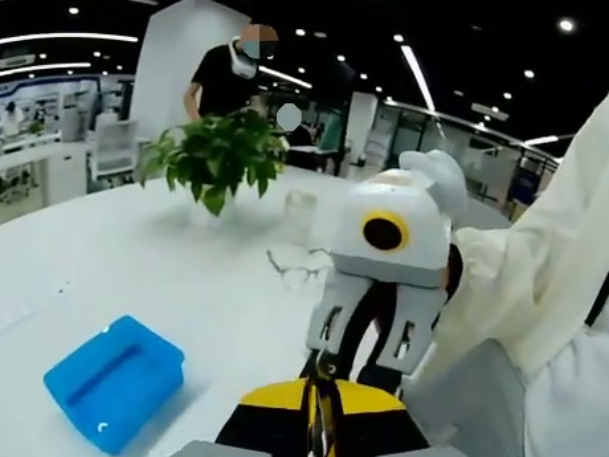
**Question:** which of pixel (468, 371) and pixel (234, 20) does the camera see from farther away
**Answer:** pixel (234, 20)

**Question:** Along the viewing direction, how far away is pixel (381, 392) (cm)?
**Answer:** approximately 8.6 centimetres

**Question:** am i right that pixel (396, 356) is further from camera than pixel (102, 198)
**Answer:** no

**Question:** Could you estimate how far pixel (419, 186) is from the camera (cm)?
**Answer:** approximately 15.3 centimetres

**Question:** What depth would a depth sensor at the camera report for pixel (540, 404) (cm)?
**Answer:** approximately 14.6 centimetres

